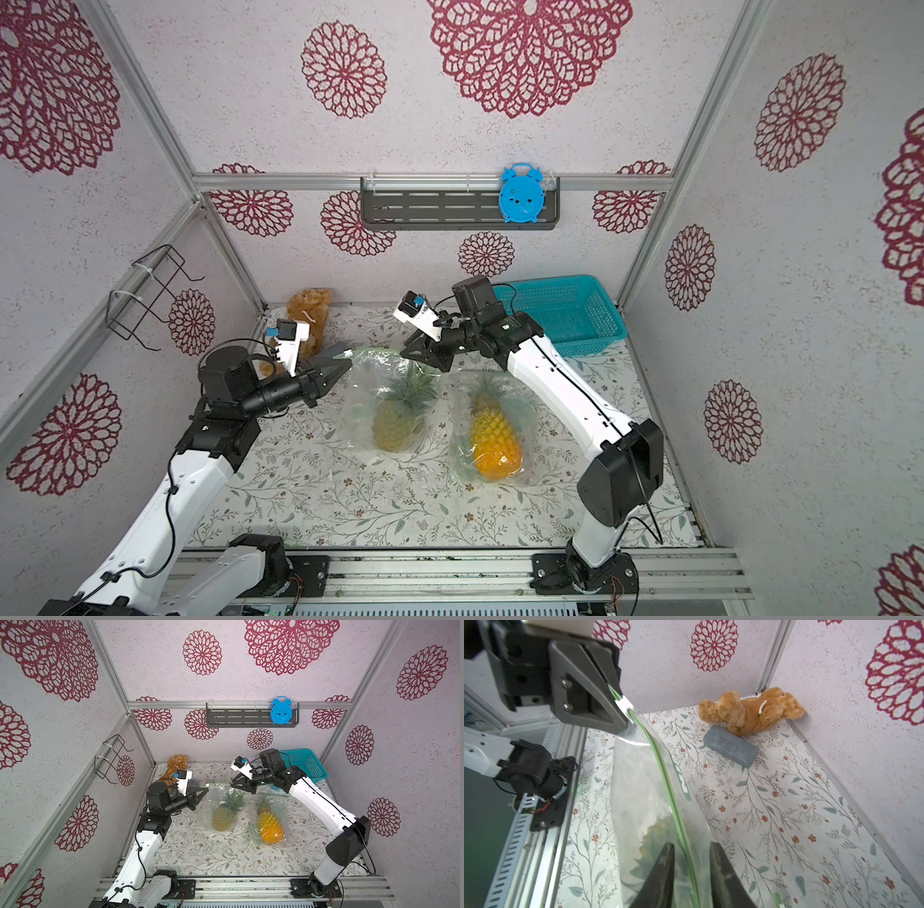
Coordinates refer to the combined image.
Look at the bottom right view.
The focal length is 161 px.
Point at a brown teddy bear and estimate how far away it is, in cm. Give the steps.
Location: (749, 711)
Endpoints: (704, 721), (796, 699)
Span in the image = √((796 − 704)² + (721 − 699)²) = 95 px
Real span ≈ 29.1 cm
Depth = focal length × real span / span in the image = 161 × 29.1 / 95 = 49.3 cm
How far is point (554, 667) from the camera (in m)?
0.125
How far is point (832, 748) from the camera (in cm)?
48.5
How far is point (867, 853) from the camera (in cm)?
36.2
